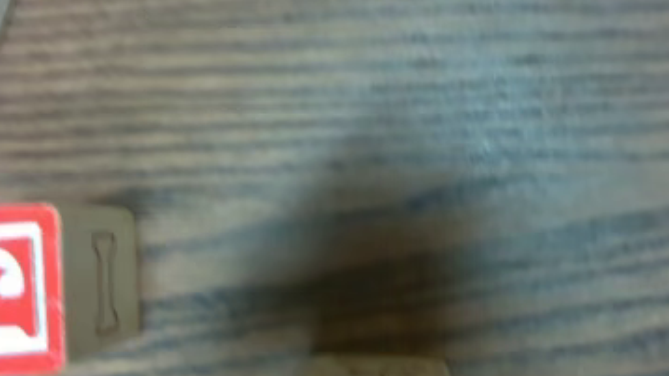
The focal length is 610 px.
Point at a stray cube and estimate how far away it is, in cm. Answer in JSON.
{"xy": [21, 268], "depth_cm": 10.5}
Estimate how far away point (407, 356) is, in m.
0.130
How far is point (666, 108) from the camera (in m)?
0.127
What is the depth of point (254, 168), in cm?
13.3
